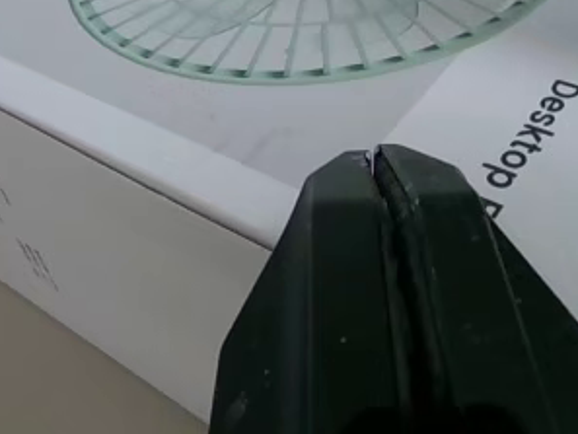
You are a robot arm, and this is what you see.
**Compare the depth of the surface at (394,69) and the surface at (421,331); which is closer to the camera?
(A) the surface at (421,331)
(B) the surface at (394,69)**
(A) the surface at (421,331)

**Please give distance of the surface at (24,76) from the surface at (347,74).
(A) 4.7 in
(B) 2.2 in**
(B) 2.2 in

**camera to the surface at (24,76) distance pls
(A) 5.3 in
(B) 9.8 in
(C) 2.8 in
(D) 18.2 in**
(A) 5.3 in

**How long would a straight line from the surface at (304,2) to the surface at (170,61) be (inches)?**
1.1 in

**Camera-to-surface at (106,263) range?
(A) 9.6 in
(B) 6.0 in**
(B) 6.0 in

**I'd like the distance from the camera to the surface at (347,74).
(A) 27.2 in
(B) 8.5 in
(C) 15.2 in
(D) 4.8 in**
(D) 4.8 in

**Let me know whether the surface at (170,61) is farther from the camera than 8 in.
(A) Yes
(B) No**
(B) No

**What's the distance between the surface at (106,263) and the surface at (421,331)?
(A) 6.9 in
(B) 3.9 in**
(B) 3.9 in

